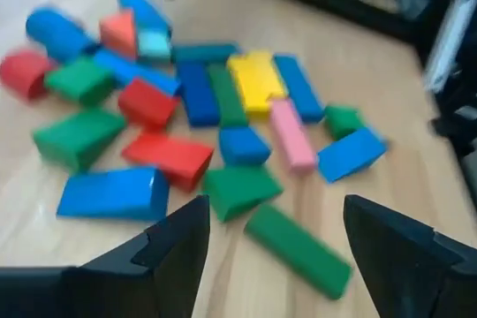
Getting the fingertips onto the long green block at (x=299, y=252) requires moving 2.2 centimeters to the right, 6.1 centimeters down and 5.6 centimeters forward.
